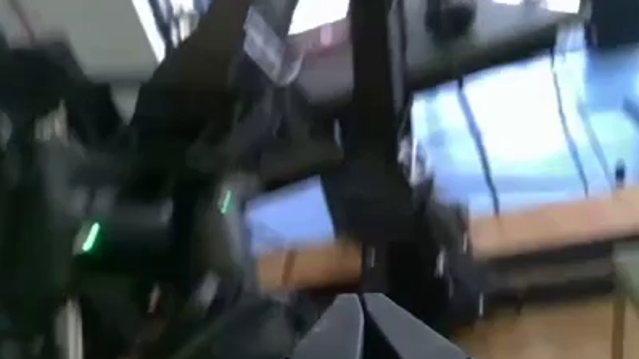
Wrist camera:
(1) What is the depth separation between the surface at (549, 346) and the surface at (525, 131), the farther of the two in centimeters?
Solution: 221.5 cm
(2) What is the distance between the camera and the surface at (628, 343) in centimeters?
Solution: 43.2 cm
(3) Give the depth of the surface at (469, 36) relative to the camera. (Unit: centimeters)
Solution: 85.5 cm
